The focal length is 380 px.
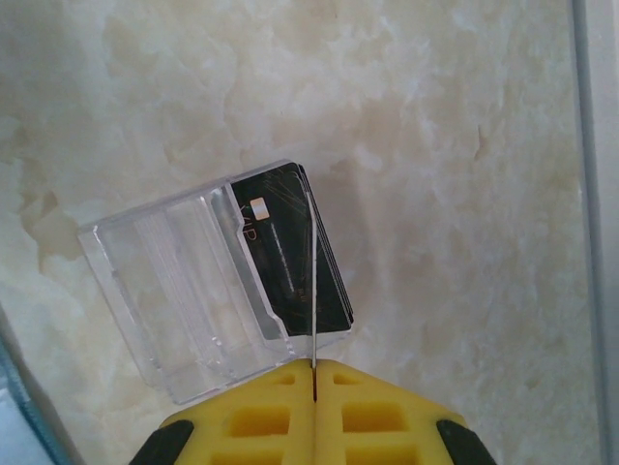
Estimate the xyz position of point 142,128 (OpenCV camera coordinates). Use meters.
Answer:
(-0.099, -0.064, 0.225)

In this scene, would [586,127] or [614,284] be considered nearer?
[586,127]

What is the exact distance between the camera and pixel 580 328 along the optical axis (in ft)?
1.215

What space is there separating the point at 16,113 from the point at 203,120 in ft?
0.321

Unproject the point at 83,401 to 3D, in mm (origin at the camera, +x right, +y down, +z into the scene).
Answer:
(-135, 98, 225)

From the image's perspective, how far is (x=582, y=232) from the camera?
0.361 m

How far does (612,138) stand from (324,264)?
1.097 feet

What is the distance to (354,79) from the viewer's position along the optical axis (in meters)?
0.268

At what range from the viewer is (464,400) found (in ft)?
1.069

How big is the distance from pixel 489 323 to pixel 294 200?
233 mm

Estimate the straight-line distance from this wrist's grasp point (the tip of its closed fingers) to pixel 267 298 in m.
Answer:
0.114

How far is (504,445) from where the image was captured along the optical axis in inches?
13.66

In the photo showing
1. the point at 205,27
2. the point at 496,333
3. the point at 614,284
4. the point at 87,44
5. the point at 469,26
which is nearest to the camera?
the point at 87,44

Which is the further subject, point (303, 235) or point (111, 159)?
point (111, 159)

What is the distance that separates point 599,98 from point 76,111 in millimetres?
431

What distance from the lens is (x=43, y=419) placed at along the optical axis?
8.43 inches

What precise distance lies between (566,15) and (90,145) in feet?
1.306

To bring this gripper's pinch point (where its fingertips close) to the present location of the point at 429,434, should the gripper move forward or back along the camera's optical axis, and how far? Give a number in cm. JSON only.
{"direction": "back", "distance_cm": 3.4}

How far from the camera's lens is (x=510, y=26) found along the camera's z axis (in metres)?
0.312

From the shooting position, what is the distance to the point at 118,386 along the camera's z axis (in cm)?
23.1

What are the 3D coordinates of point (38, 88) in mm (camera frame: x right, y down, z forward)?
(-148, -81, 206)

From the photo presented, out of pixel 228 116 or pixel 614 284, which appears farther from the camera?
pixel 614 284

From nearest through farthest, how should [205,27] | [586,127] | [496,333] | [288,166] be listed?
1. [288,166]
2. [205,27]
3. [496,333]
4. [586,127]

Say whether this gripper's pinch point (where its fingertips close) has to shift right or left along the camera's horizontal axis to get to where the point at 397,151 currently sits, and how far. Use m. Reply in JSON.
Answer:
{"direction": "right", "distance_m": 0.065}

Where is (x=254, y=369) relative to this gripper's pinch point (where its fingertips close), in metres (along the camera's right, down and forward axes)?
(-0.038, 0.055, 0.166)

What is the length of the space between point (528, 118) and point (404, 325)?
208 mm

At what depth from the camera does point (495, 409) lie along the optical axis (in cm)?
33.9
